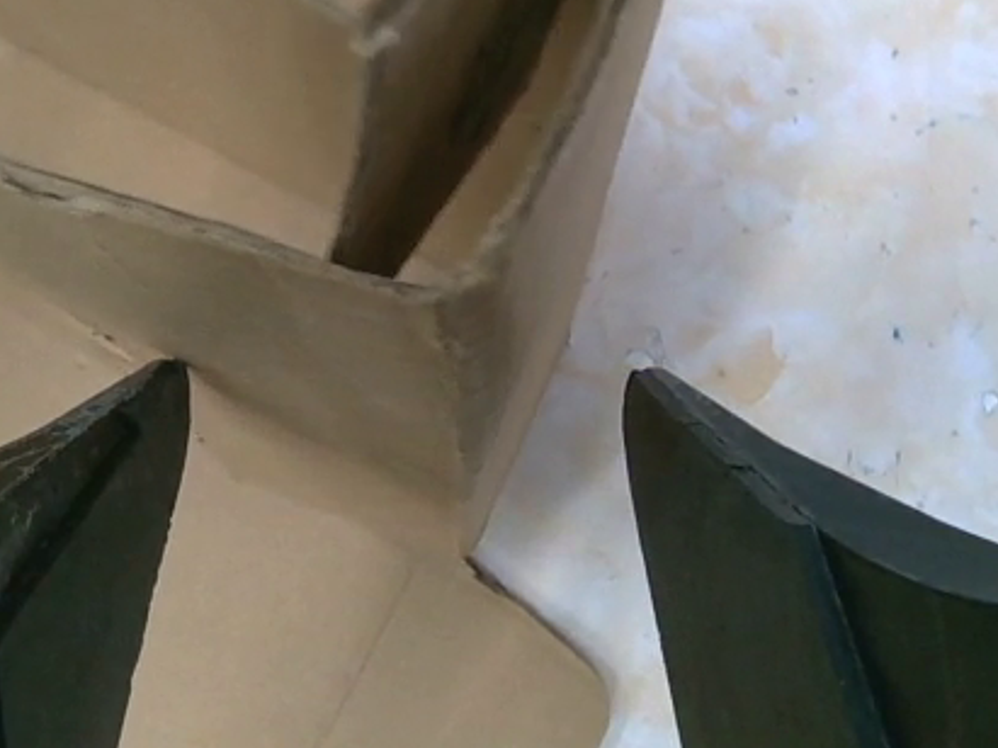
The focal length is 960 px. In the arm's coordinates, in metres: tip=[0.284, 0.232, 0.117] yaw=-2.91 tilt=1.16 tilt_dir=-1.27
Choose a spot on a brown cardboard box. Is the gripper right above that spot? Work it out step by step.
Brown cardboard box: at (341, 688)
Where the gripper would land: (461, 456)
Offset right in the picture: about -0.032 m
Offset up in the picture: about -0.057 m
Picture right, in the arm's axes = (cos(yaw), sin(yaw)) = (cos(-2.91), sin(-2.91)) = (-0.973, -0.230)
Picture up, in the arm's axes = (-sin(yaw), cos(yaw)) = (0.230, -0.973)
Move = offset right * picture right + offset up * picture up = -0.032 * (-0.973, -0.230) + (-0.057) * (0.230, -0.973) = (0.018, 0.063) m
Target = tip + move = (0.284, 0.232) + (0.018, 0.063) = (0.302, 0.295) m
Length of the move = sqrt(0.018^2 + 0.063^2) = 0.066 m
Lined up (within 0.02 m)? 0.066 >= 0.02, so no
